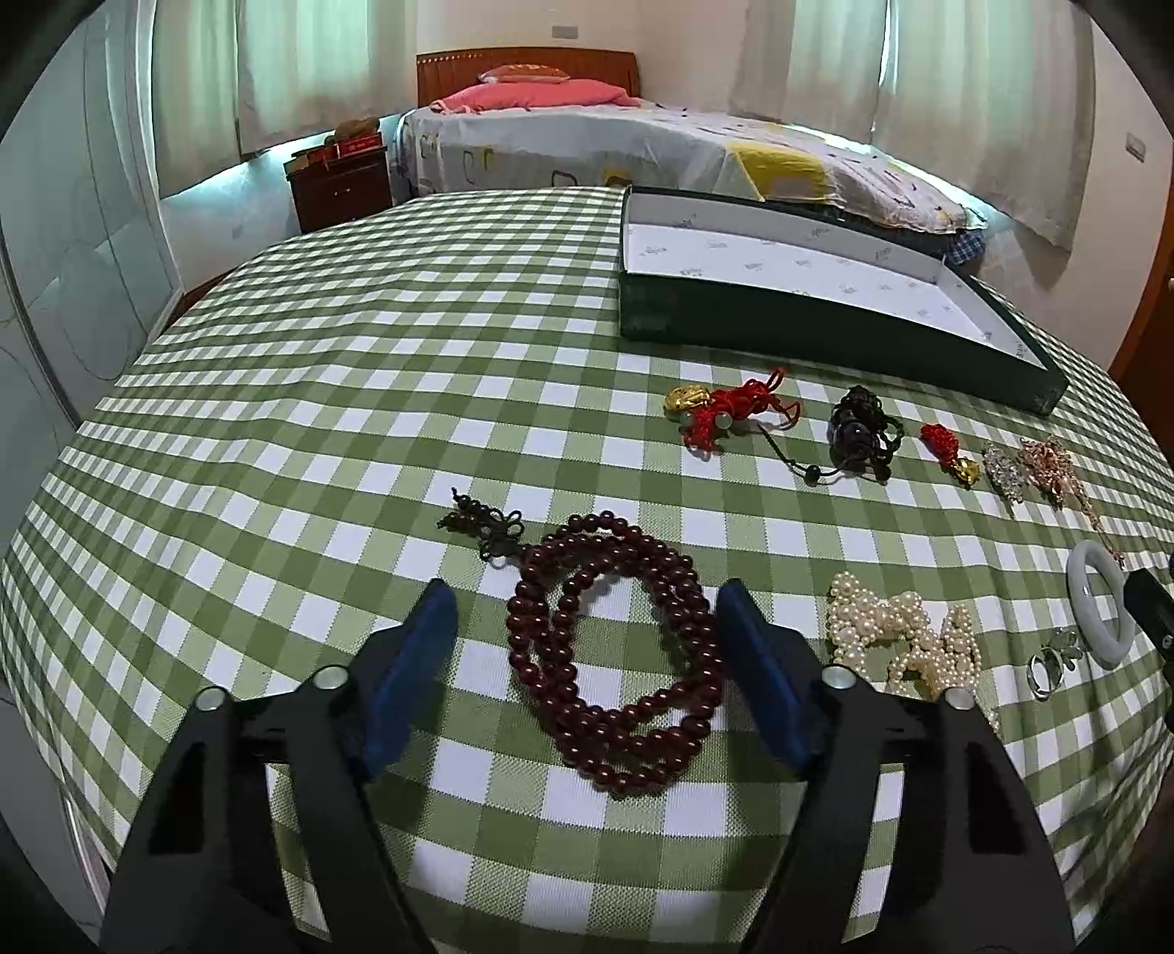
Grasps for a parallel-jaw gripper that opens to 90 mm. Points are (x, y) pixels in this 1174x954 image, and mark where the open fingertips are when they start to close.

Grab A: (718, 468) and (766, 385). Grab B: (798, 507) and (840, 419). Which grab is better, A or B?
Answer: A

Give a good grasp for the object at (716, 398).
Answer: [[726, 374], [793, 454]]

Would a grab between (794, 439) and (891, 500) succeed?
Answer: No

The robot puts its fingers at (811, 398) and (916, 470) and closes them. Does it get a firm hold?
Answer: Yes

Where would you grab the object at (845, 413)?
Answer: [[813, 399], [914, 468]]

